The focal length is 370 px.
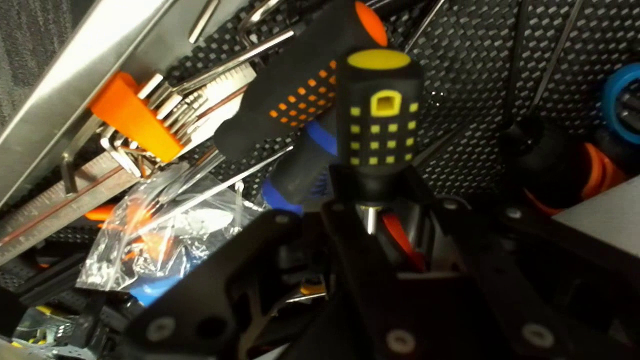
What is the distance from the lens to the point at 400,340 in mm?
67

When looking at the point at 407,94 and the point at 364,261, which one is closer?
the point at 364,261

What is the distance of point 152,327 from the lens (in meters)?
0.077

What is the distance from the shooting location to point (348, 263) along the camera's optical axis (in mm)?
90

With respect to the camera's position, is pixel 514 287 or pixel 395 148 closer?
pixel 514 287

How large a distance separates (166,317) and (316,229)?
0.169 ft

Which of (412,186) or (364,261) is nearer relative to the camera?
(364,261)

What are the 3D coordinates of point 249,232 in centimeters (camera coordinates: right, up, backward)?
(-2.2, -1.5, -11.0)

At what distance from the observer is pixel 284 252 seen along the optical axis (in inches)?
4.38

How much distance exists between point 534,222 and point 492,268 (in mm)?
35

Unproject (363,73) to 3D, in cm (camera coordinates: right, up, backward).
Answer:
(1.5, 3.7, -12.7)

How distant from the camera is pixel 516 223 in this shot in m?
0.110

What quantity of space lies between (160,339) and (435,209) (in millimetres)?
87

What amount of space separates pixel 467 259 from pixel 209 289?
0.207 feet

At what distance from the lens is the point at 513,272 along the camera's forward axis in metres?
0.084

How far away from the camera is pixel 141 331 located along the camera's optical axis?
0.251 ft

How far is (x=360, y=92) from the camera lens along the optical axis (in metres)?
0.125

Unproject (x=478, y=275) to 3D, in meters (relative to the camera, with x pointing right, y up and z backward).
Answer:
(0.036, -0.022, -0.084)

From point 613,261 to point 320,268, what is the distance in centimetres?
7.8

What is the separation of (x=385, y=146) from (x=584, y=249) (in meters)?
0.068

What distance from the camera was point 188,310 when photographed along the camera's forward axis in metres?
0.082
